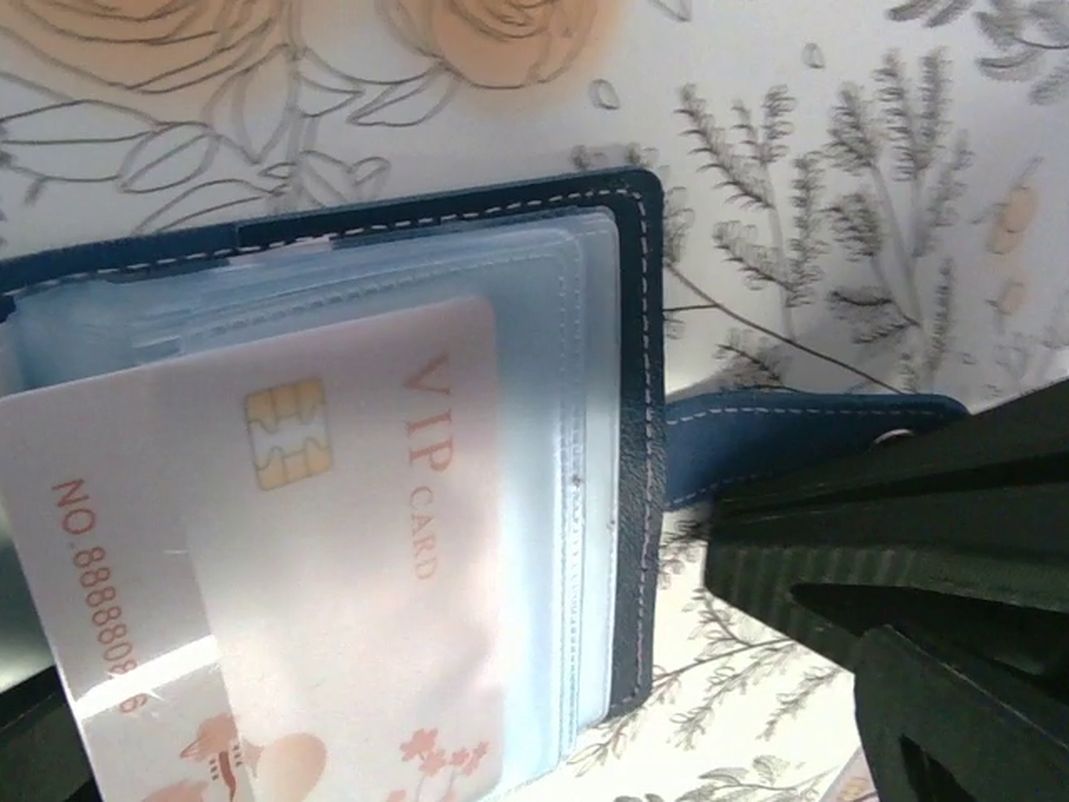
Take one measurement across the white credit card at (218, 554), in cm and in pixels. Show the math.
Physical span ≈ 5.6 cm
Edges: (23, 559), (497, 549)
Span in the image = sqrt((497 - 23)^2 + (559 - 549)^2) = 474 px
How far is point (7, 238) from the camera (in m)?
0.074
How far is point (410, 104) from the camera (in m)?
0.087
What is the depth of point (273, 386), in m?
0.076
